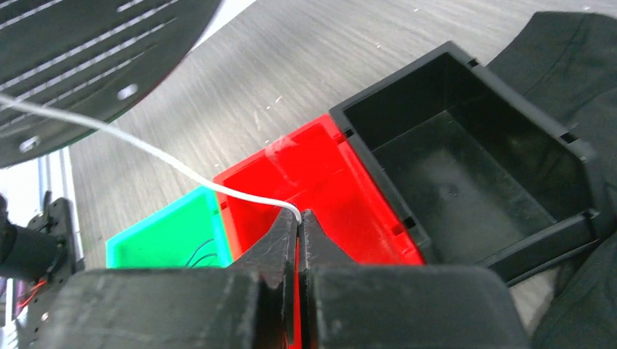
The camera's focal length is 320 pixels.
Operator: Compared to 0.23 m, is the black bin at column 487, row 176 wider?
A) No B) Yes
Robot: A
Operator: What is the true 3D distance from the black bin at column 487, row 176 to the red plastic bin at column 307, row 171?
A) 0.162 m B) 0.638 m C) 0.321 m D) 1.266 m
Robot: A
Operator: Estimate how far from the lens the black cloth at column 556, row 65 is.
A) 0.281 m B) 0.542 m C) 1.043 m D) 0.146 m
Robot: A
